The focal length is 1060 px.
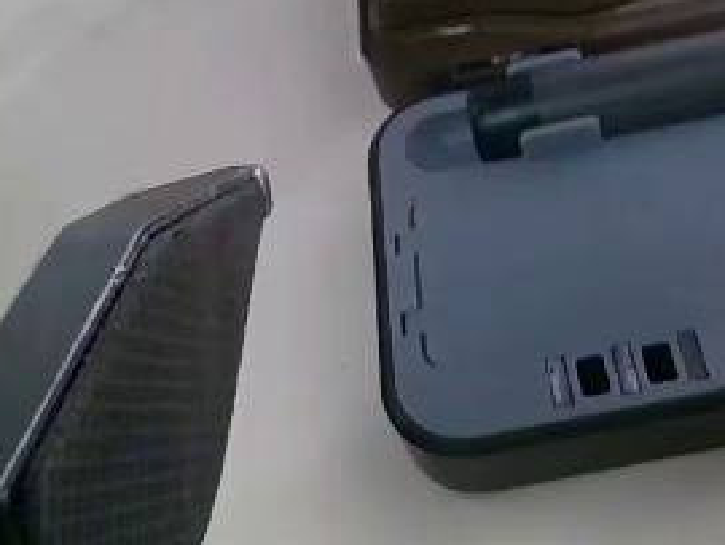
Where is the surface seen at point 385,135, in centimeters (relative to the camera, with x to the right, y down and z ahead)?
(0.5, -2.8, 21.7)

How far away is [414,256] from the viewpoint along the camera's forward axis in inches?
7.83

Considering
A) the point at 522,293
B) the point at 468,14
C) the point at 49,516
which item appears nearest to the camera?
the point at 49,516

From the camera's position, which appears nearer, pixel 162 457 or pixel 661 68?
pixel 162 457

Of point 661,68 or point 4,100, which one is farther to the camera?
point 4,100

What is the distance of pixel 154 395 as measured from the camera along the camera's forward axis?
76 mm

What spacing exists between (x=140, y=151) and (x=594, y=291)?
0.120 metres

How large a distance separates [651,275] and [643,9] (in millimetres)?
80

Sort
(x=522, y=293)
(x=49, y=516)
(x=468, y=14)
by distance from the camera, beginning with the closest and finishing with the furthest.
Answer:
(x=49, y=516), (x=522, y=293), (x=468, y=14)

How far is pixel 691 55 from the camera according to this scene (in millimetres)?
203

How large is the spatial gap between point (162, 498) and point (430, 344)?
4.34 inches

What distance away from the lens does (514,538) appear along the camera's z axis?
17.3cm

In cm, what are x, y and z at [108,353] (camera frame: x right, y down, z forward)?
(-1.6, 0.5, 7.0)

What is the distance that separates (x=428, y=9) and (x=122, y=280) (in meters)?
0.190

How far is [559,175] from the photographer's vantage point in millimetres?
203

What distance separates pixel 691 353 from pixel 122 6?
7.52 inches

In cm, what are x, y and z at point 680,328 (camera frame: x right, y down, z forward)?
(5.3, 0.9, 17.4)

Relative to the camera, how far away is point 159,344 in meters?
0.077

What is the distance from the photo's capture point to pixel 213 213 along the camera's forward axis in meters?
0.089

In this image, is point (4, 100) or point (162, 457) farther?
point (4, 100)

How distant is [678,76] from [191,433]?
14.9 centimetres

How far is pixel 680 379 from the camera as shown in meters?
0.168

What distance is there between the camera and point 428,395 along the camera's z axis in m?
0.178
